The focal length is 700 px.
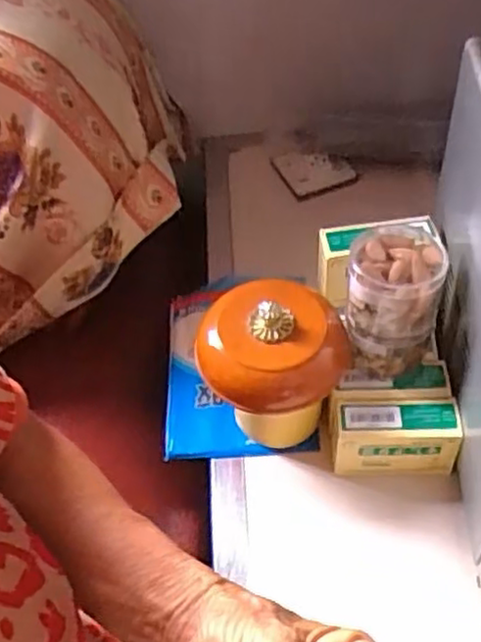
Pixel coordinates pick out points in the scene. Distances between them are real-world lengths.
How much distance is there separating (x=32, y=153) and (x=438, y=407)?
0.416 metres

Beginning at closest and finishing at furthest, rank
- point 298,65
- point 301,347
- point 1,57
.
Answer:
1. point 301,347
2. point 1,57
3. point 298,65

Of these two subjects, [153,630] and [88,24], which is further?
[88,24]

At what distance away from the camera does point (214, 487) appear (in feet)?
2.132

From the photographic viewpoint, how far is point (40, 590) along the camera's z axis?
0.323 metres

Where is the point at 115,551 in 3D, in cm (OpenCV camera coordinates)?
(-6.1, 11.3, 34.4)

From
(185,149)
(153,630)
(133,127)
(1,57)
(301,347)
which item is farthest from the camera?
(185,149)

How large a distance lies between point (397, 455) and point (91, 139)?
399 millimetres

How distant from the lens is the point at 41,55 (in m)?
0.645

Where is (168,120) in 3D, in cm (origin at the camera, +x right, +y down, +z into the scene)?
(-8.8, -24.8, 88.6)

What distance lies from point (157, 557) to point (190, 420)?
0.338 meters

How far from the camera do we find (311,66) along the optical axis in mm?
1297

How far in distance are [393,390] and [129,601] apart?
0.342 m

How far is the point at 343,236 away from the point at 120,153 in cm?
23.2

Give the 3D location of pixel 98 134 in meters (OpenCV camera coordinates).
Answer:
(-0.132, -0.173, 0.668)

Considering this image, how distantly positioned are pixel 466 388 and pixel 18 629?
1.363ft

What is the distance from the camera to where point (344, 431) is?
58.4 centimetres

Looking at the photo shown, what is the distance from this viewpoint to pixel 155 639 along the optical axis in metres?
0.324

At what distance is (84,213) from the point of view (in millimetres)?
688

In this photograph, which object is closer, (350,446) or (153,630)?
(153,630)

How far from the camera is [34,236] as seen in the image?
691 mm

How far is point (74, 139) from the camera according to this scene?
25.61 inches

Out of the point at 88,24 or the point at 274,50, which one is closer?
the point at 88,24
